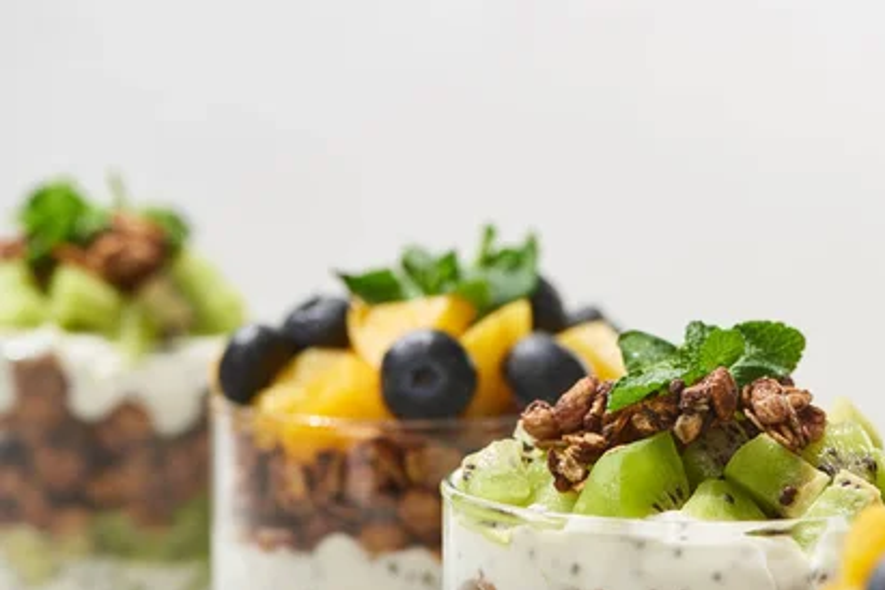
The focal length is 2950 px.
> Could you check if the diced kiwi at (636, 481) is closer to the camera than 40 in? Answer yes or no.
yes
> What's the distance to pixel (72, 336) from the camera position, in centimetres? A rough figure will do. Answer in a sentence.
The estimated depth of pixel (72, 336) from the camera is 70 cm.
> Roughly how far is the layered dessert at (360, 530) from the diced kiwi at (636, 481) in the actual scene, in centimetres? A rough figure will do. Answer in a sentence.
A straight line from the layered dessert at (360, 530) to the diced kiwi at (636, 481) would be 12 cm long.
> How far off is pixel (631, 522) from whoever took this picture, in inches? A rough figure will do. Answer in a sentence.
From the lens, pixel (631, 522) is about 19 in away.
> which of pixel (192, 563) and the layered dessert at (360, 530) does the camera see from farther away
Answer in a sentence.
Between pixel (192, 563) and the layered dessert at (360, 530), the greater distance from the camera belongs to pixel (192, 563).
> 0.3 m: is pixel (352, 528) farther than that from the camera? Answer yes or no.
yes
